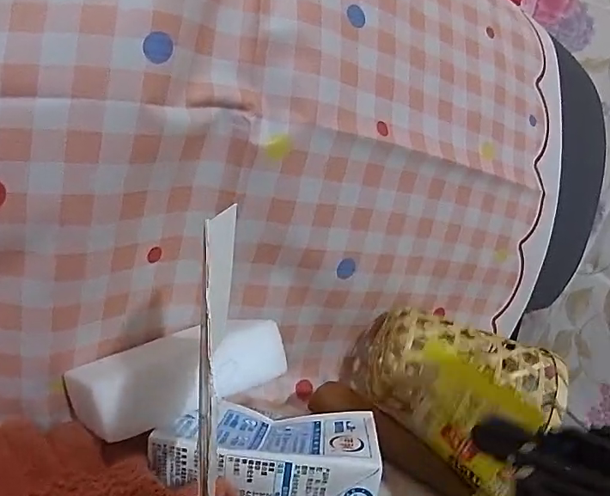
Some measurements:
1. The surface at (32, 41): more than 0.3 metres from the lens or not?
no
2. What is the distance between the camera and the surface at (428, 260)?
0.382 metres, roughly.
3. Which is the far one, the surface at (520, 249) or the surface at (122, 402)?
The surface at (520, 249).
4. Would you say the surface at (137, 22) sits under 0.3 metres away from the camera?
yes
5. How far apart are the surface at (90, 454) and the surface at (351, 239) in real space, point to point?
About 0.203 metres apart.
